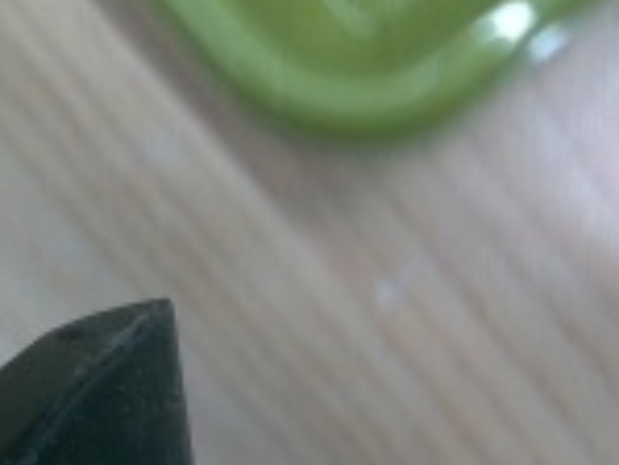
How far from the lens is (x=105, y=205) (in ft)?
0.493

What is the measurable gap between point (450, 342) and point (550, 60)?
1.88 inches

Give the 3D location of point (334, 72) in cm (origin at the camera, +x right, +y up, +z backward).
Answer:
(0.4, 1.9, -11.3)

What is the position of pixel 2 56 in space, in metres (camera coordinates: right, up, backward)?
(-0.044, 0.026, -0.152)

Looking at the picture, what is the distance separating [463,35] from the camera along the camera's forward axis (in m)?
0.110

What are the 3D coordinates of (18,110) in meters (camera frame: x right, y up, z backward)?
(-0.042, 0.018, -0.152)

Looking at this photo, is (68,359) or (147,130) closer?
(68,359)

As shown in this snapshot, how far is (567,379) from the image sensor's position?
0.464 ft

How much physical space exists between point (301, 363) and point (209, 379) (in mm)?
14

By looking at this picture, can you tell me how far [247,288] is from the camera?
14.8cm

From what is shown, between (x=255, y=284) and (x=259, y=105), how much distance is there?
0.131 ft

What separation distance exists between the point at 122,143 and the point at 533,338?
71mm

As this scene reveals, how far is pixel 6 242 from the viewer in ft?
0.499

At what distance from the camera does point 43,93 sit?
0.496ft

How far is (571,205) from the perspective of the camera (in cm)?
14.1

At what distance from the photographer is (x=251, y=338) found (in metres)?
0.148

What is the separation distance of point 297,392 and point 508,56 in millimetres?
65

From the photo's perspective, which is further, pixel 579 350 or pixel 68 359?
pixel 579 350

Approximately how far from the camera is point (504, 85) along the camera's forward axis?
142 mm
